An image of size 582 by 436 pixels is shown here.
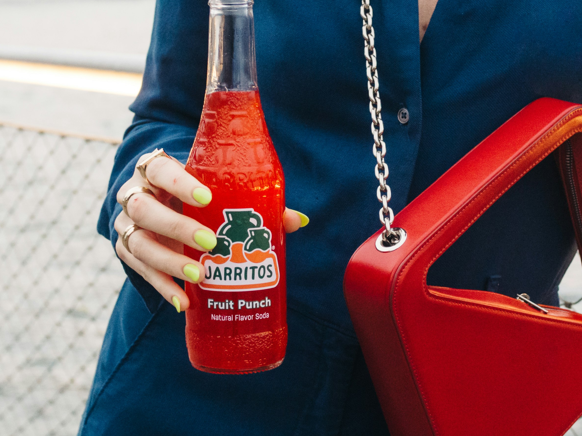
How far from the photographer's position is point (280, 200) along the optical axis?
0.89 metres

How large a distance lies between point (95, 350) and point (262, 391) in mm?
5268

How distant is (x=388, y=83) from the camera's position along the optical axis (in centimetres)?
87

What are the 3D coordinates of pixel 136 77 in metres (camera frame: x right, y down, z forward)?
(-0.25, -0.23, 1.64)

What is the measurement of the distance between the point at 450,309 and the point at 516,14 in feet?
0.86

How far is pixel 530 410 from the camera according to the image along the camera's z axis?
2.77 feet

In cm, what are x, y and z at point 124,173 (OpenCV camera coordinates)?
(-16, -4, 98)

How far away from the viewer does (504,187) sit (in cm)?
79

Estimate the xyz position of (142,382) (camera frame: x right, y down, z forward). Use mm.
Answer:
(-140, 156, 997)

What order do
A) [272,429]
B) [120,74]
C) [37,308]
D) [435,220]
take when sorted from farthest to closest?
1. [37,308]
2. [120,74]
3. [272,429]
4. [435,220]

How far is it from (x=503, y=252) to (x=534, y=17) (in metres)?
0.21

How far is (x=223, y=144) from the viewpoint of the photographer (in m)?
0.88

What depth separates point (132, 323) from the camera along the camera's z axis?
1.02 m

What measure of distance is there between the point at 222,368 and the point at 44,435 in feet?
13.9

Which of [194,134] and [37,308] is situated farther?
[37,308]

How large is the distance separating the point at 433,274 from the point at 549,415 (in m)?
0.15

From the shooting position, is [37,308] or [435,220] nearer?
[435,220]

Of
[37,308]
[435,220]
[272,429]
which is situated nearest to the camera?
[435,220]

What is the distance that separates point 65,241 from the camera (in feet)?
8.29

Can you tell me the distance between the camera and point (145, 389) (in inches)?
39.1

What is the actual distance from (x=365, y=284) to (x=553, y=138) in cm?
19

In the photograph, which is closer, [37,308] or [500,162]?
[500,162]

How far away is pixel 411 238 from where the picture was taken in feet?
2.52
